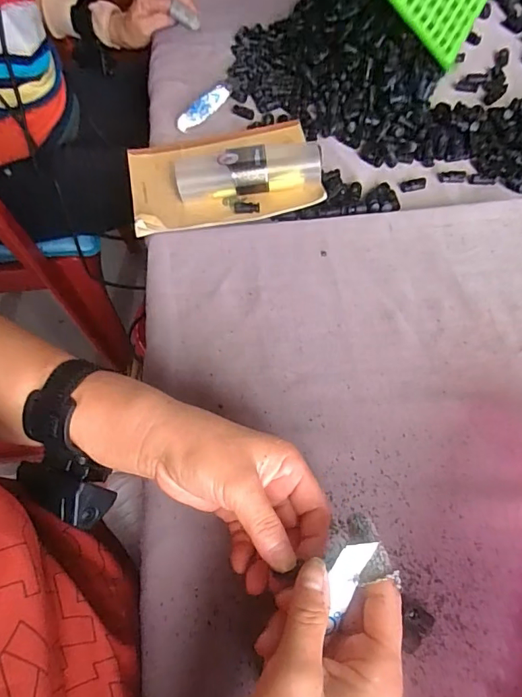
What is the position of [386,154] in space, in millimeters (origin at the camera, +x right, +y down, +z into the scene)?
(156, -222, 595)

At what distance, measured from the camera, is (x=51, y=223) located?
2.567 ft

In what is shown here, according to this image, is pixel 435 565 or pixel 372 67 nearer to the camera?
pixel 435 565

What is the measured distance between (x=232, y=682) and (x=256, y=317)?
0.305 metres

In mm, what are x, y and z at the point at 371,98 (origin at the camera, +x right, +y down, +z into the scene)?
(139, -290, 614)

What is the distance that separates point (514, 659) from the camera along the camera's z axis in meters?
0.254

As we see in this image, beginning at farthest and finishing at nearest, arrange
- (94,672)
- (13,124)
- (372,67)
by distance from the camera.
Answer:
(13,124) > (372,67) > (94,672)

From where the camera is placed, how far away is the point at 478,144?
587 mm

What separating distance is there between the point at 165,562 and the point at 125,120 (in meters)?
0.902

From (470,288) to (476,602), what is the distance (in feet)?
0.947

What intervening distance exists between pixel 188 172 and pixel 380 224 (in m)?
0.216

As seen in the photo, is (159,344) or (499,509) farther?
(159,344)

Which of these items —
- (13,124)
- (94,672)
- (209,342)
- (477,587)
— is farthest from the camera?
(13,124)

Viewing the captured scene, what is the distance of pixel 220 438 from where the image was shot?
26.1cm

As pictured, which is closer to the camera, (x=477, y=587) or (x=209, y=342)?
(x=477, y=587)

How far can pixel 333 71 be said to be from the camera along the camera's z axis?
65.0cm

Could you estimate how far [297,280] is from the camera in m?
0.462

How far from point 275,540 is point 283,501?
0.044m

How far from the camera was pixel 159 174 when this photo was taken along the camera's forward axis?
0.580 metres

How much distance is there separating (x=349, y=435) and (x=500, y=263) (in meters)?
0.246

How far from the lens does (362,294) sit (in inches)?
17.59

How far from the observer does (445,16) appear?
578mm

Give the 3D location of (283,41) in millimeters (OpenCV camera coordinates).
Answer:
(37, -408, 723)
